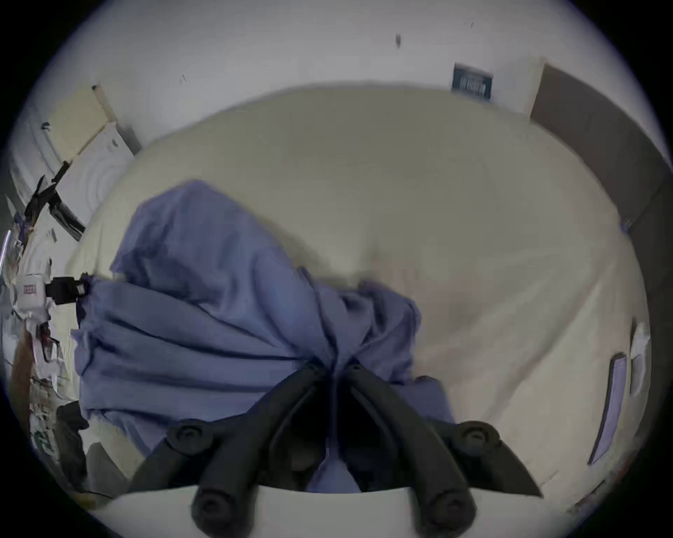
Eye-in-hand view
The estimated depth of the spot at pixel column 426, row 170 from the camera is 21 cm.
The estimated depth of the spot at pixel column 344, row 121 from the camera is 30 cm.
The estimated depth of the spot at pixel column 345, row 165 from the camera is 23 cm.
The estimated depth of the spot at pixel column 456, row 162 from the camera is 21 cm.
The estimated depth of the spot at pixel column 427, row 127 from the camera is 27 cm.
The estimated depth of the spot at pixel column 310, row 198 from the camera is 20 cm.
